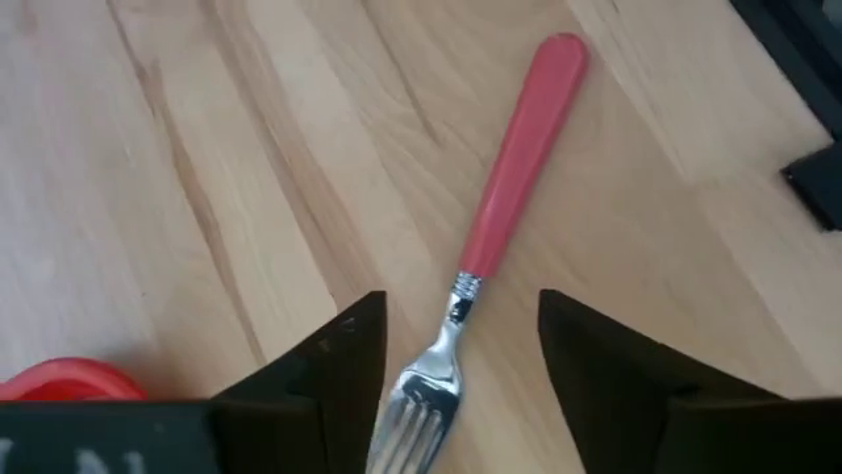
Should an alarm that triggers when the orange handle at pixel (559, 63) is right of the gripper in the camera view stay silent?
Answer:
no
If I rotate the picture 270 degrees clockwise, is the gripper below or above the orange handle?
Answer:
below
